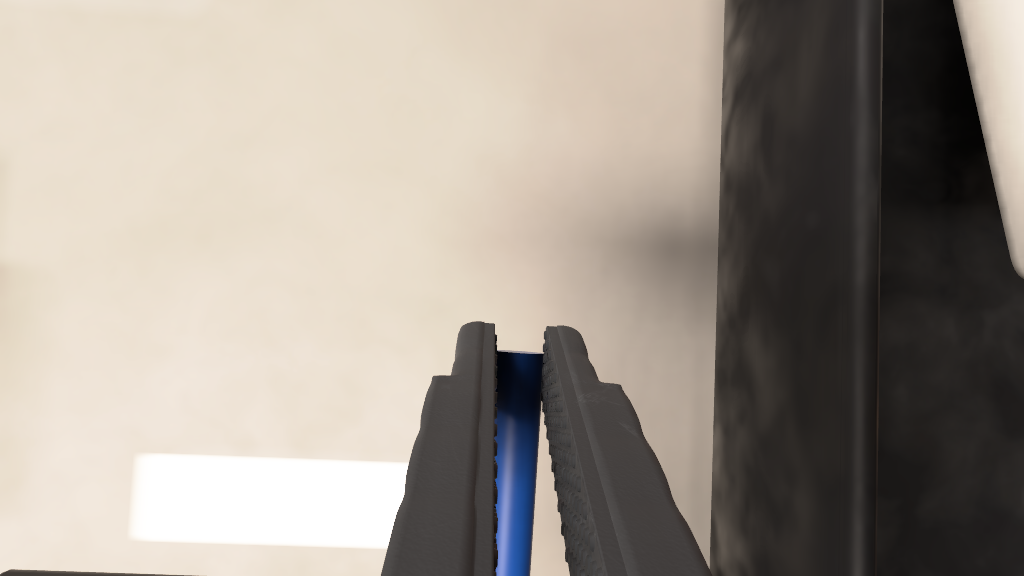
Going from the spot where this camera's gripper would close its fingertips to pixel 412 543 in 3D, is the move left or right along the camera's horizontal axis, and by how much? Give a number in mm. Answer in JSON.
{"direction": "left", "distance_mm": 17}

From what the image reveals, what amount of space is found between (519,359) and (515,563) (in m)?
0.061

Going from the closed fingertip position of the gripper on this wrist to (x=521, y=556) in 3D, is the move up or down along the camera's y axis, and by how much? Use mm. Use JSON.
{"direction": "down", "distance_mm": 59}

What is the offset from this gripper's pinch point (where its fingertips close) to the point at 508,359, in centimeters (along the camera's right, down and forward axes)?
(-0.3, -0.1, -1.0)

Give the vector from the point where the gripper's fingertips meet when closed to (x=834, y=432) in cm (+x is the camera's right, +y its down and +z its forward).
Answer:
(10.7, 2.6, 0.9)

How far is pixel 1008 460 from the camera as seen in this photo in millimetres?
329

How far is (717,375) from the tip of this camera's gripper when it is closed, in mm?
159

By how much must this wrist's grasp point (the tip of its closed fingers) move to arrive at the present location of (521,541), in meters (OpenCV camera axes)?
(0.001, 0.054, -0.013)

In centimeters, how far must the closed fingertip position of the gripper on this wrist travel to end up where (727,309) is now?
15.3

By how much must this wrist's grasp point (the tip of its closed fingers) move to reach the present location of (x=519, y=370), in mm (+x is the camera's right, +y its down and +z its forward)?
(0, 2, -11)

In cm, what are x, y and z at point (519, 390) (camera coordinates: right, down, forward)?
(0.2, 3.1, 19.6)

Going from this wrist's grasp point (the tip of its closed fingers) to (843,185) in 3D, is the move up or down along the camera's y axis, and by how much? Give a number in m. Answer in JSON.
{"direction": "up", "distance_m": 0.058}

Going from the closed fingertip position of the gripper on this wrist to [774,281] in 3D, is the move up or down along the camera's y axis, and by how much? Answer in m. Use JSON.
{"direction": "up", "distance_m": 0.026}

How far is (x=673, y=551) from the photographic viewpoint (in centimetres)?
9.8

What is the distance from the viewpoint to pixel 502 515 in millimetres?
194

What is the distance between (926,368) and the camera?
1.084 ft

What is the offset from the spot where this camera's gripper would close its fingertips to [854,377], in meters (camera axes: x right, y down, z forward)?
(0.110, 0.006, 0.002)

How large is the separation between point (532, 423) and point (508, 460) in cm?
1.3

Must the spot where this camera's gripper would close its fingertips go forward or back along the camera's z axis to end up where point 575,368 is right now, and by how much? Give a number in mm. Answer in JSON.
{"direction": "back", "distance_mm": 39}
